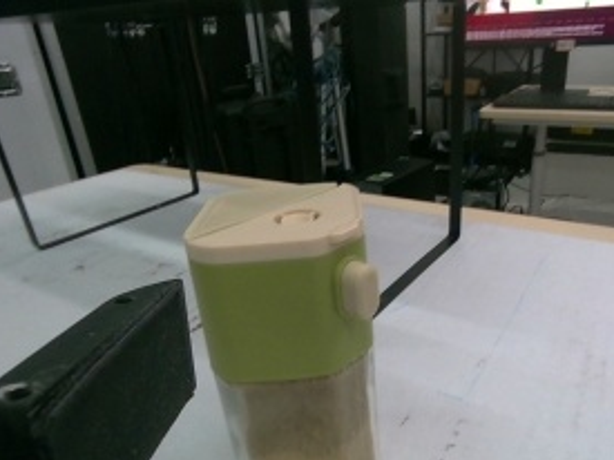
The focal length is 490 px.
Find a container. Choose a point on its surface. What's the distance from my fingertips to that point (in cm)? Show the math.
Where the fingertips would meet: pixel (419, 295), depth ~ 11.2 cm
Container: pixel (284, 275), depth ~ 15.3 cm
Forward = object depth - fingertip depth = 15.3 - 11.2 = 4.1 cm
Right of the fingertips ~ -3.9 cm
Down from the fingertips ~ -0.4 cm
Straight-line distance = sqrt(forward**2 + right**2 + down**2) = sqrt(4.1**2 + (-3.9)**2 + (-0.4)**2) = 5.7 cm
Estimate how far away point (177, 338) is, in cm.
8.8
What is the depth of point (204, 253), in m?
0.149
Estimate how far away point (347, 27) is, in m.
2.362
